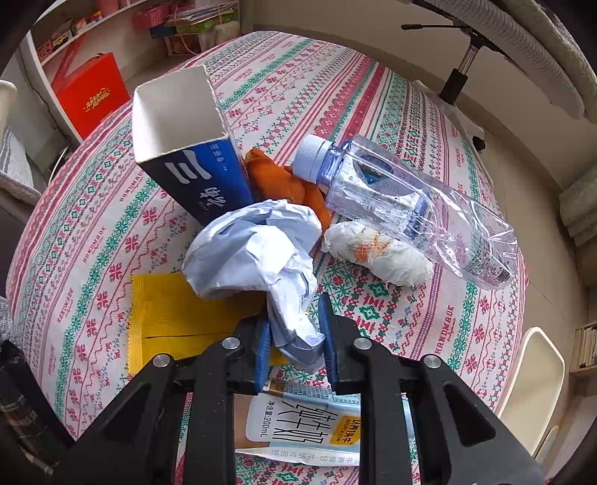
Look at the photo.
Tell which is farther away: the flat yellow wrapper located at (175, 317) or point (171, 215).
Point (171, 215)

At what distance from the camera does the open blue-and-white carton located at (187, 149) appear in inches?
3.0in

How far is point (380, 109) from me, looking through this camera in inches?
9.5in

How far from the crumpled pale-blue paper located at (258, 246) is the rolled white tissue located at (377, 254) in inches?
3.5in

Is the milk carton located at (299, 429) nearer to the camera than the rolled white tissue located at (377, 254), or the other way round?
The milk carton

Estimate the real-world distance between the open blue-and-white carton located at (187, 149) and the milk carton located at (299, 429). I need it in inches.
6.0in

